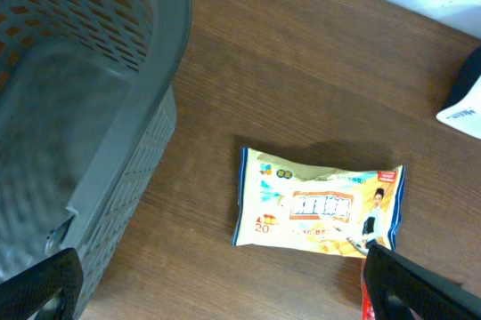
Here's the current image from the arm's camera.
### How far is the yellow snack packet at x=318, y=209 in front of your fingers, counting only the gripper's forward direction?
approximately 245 millimeters

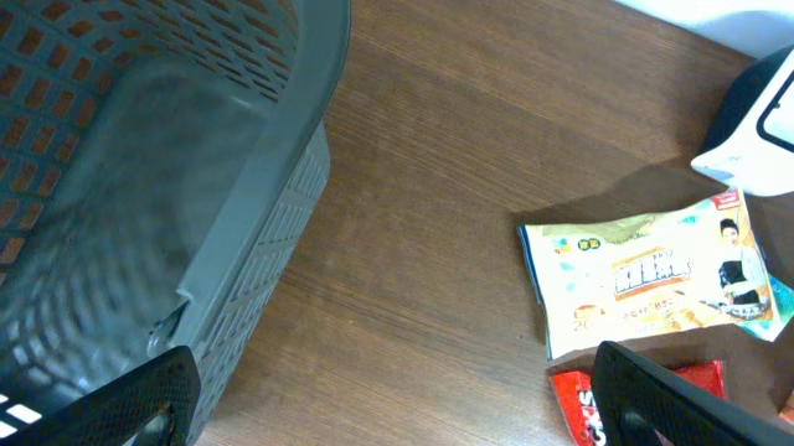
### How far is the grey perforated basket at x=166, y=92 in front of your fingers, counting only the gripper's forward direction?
approximately 349 millimeters

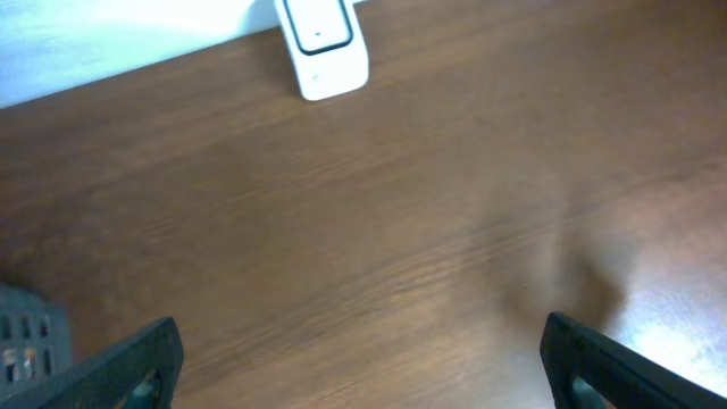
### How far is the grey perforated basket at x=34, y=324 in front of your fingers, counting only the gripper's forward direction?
approximately 193 millimeters

